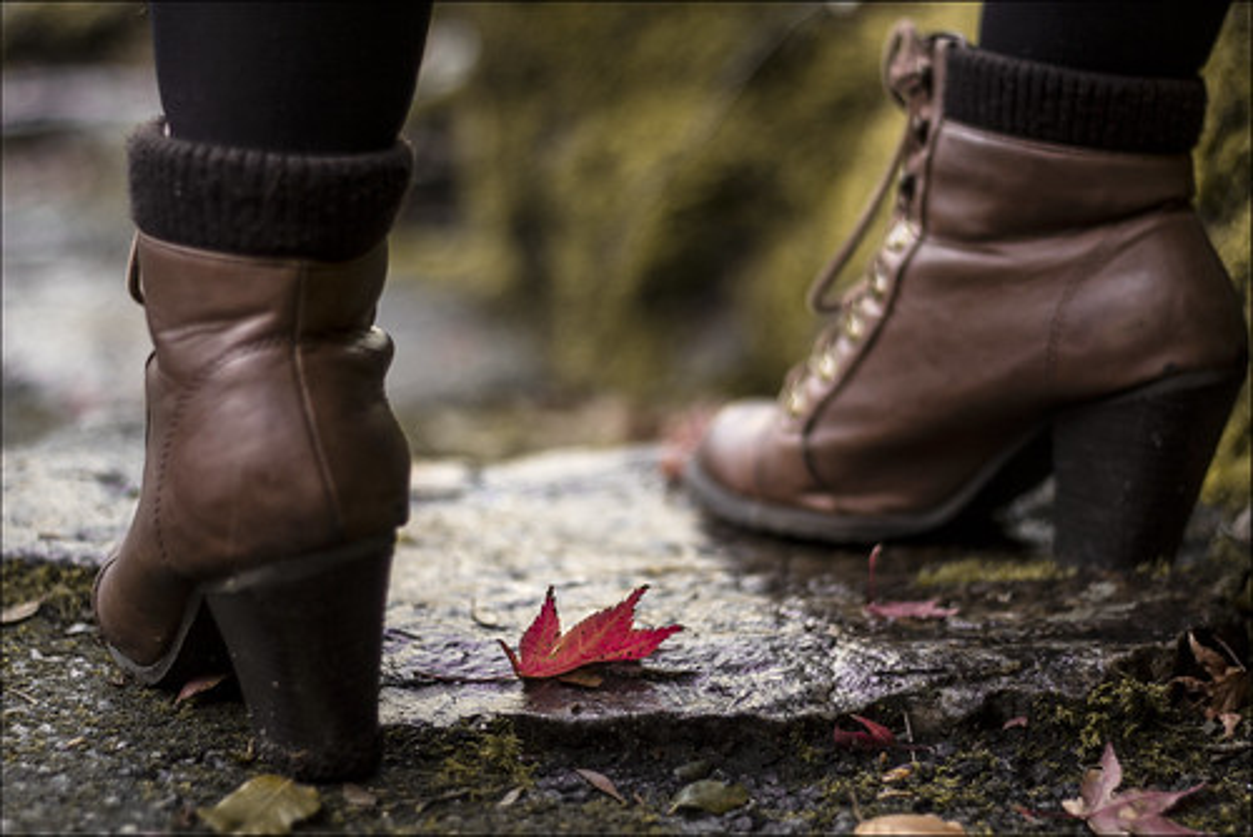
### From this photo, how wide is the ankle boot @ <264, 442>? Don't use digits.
eight centimetres

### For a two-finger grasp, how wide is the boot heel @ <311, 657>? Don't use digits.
five centimetres

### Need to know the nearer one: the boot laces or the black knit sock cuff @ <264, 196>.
the black knit sock cuff

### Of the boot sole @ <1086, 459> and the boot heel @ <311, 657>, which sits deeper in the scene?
the boot sole

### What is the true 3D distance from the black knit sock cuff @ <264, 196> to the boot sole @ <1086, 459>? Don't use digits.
forty centimetres

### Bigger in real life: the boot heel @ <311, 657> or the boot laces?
the boot laces

